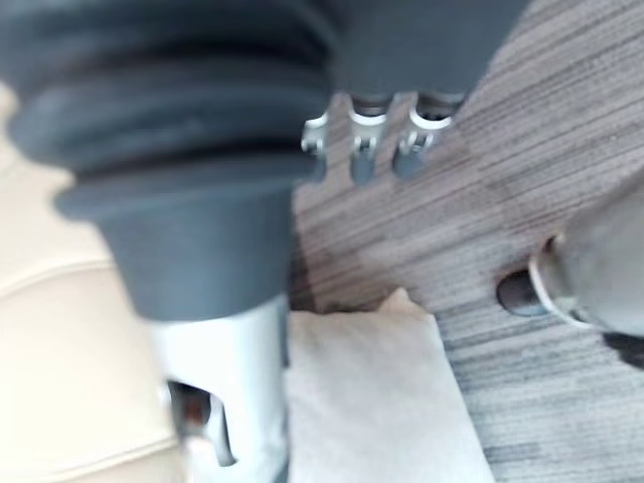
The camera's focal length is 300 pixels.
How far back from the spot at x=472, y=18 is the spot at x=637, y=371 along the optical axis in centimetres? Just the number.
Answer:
27.3
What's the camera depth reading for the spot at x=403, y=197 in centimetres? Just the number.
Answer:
50.9
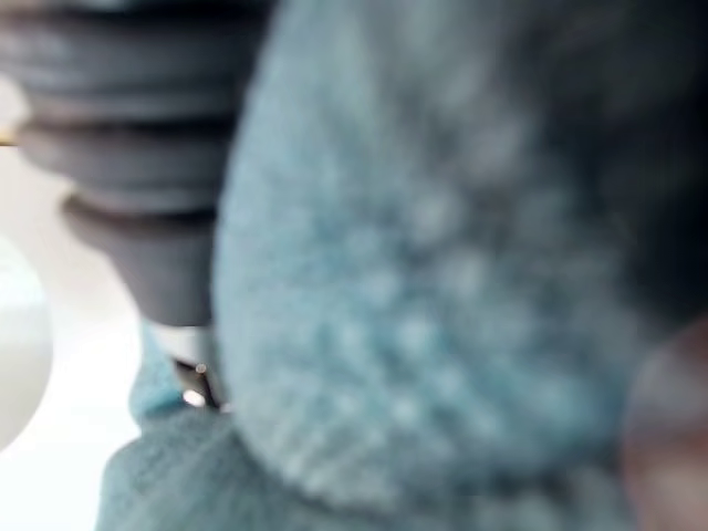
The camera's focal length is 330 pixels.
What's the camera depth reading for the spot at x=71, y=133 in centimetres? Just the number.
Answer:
8.0
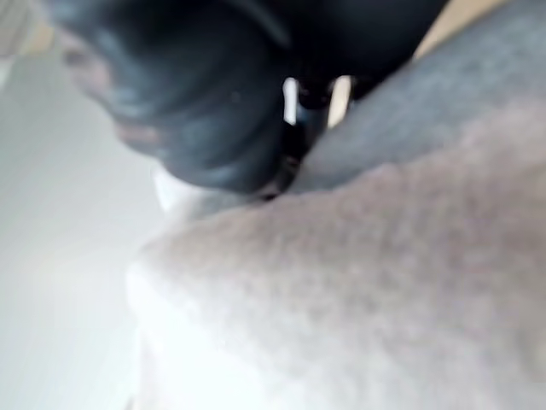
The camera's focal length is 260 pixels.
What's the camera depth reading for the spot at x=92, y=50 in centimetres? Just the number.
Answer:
4.3
